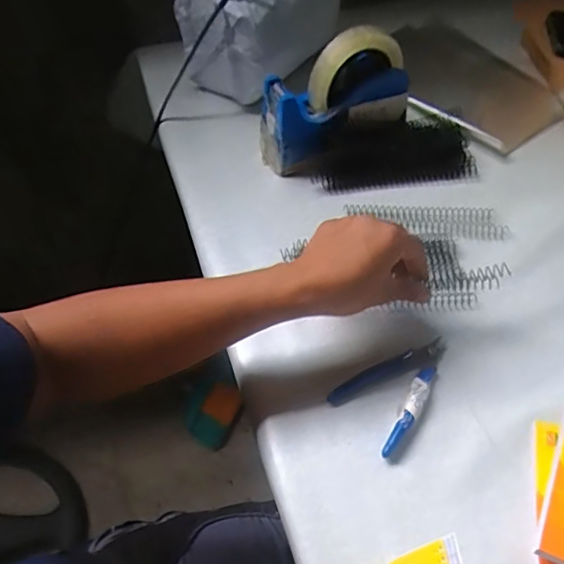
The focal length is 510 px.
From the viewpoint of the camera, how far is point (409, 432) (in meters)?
0.40

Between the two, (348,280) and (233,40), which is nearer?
(348,280)

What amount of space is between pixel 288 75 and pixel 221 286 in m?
0.40

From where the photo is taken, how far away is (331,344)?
0.47m

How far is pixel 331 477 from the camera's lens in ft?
1.25

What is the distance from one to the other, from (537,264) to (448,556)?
339 millimetres

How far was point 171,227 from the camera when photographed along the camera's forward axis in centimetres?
124.4

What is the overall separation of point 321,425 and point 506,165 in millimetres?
399

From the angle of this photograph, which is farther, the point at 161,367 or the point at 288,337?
the point at 288,337

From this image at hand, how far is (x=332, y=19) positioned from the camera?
2.218 ft

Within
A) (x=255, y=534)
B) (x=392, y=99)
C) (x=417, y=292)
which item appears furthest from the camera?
(x=392, y=99)

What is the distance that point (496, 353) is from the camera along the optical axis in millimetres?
456

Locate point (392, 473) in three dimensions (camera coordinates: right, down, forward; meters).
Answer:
(0.088, 0.152, 0.383)

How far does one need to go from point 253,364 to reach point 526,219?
0.36 metres

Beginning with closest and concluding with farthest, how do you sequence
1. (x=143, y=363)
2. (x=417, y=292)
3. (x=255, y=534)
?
(x=143, y=363) < (x=417, y=292) < (x=255, y=534)

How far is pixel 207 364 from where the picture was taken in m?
1.23

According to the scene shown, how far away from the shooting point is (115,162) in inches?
43.47

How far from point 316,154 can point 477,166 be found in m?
0.18

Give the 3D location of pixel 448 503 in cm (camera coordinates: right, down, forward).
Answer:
(12.8, 17.0, 36.8)

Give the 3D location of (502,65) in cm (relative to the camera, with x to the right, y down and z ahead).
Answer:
(30.8, -29.4, 77.3)

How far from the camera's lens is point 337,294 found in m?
0.39

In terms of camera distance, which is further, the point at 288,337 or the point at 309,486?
the point at 288,337

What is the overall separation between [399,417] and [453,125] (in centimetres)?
38.3
